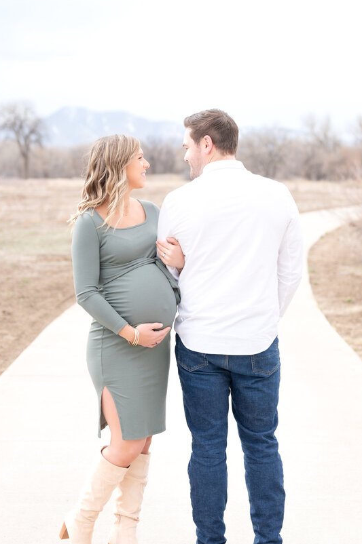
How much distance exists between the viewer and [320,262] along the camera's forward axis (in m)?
14.7

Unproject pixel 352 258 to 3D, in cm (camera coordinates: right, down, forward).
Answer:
(359, -28, 1497)

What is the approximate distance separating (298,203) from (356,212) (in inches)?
788

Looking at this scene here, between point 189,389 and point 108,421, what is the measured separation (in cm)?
36

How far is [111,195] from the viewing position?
9.50ft

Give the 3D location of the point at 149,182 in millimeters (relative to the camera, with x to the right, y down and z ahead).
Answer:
(-2420, -6771, 54308)

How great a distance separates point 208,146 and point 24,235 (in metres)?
17.9

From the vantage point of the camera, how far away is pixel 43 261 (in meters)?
15.0

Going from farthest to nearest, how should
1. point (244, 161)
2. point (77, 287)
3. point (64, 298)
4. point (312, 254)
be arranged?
point (244, 161) > point (312, 254) > point (64, 298) > point (77, 287)

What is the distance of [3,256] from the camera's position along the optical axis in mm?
15583

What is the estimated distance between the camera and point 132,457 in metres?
3.00

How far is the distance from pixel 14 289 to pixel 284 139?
202 ft

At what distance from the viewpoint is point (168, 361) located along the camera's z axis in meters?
3.09

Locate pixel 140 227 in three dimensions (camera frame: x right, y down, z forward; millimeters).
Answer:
(-170, -186, 2993)

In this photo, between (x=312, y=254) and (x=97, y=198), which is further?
(x=312, y=254)

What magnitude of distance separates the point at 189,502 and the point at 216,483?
81 cm

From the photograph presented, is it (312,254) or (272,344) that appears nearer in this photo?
(272,344)

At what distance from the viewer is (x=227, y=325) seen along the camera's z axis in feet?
9.45

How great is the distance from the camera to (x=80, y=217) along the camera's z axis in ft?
9.52

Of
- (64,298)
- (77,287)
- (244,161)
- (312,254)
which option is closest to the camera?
(77,287)

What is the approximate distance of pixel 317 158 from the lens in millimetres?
73174

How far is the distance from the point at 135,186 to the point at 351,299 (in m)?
8.05

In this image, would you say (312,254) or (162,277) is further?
(312,254)
